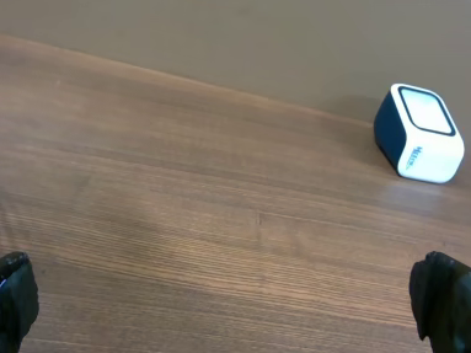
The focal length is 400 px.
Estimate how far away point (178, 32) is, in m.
0.585
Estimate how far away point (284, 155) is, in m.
0.496
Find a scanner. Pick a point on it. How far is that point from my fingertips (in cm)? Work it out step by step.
Where the fingertips would meet: at (226, 273), depth: about 9.5 cm
Scanner: at (419, 132), depth: about 51.5 cm
Ahead = object depth - fingertip depth = 51.5 - 9.5 = 42.0 cm
Right of the fingertips: about 24.6 cm
Down from the fingertips: about -3.4 cm
Distance = sqrt(ahead^2 + right^2 + down^2) = sqrt(42.0^2 + 24.6^2 + (-3.4)^2) = 48.8 cm
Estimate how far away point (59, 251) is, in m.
0.292
